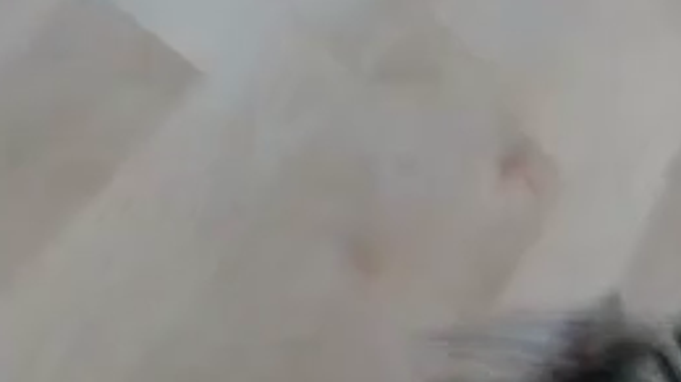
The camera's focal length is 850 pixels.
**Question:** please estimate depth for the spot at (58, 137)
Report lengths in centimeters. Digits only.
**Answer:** 28.9

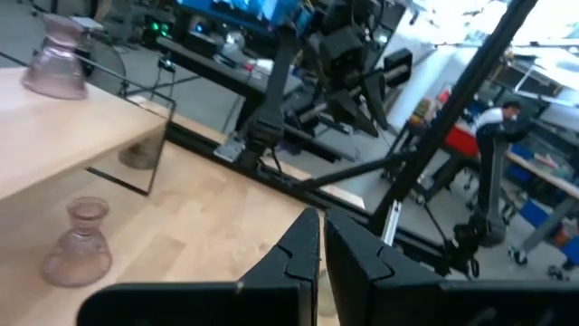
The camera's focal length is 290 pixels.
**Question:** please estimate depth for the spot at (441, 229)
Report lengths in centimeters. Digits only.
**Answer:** 324.5

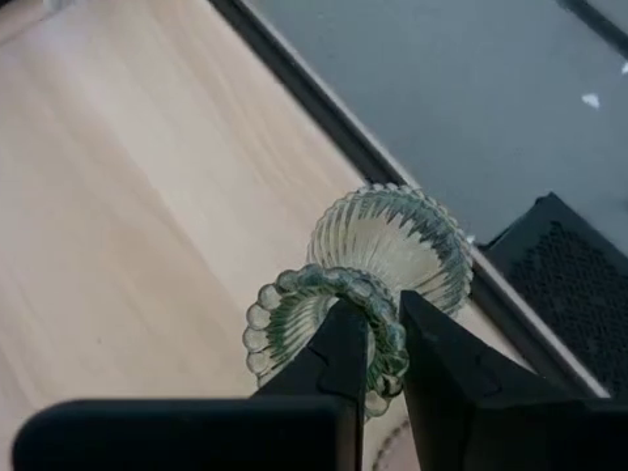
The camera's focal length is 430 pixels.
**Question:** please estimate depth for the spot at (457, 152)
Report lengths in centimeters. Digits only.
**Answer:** 122.9

